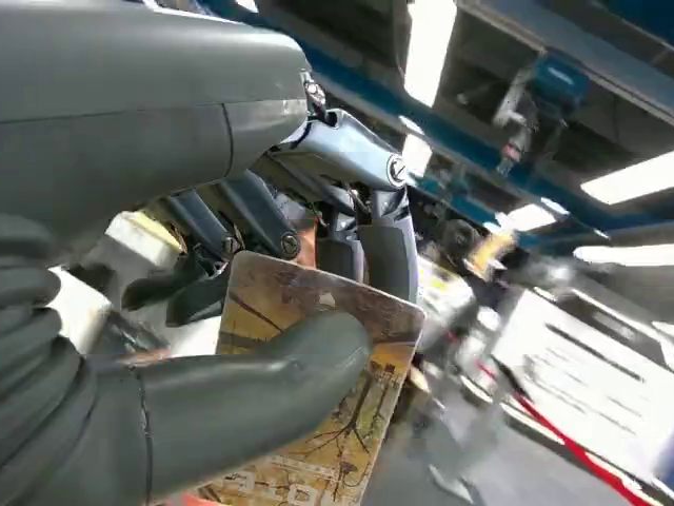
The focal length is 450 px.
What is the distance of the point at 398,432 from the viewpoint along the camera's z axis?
2.13 meters

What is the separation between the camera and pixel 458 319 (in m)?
1.96

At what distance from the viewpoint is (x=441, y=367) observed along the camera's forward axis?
2045 mm

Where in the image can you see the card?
[358,426]

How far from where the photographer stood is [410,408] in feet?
6.91

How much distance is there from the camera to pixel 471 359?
1.97 m

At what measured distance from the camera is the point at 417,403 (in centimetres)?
209.9

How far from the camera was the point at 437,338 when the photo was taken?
1.97 m
